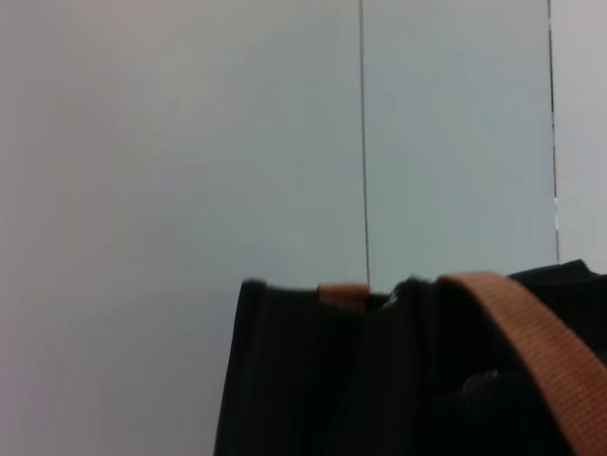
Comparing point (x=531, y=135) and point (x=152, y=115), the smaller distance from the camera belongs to point (x=152, y=115).
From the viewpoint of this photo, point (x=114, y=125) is 0.39 m away.
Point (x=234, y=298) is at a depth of 0.45 m.
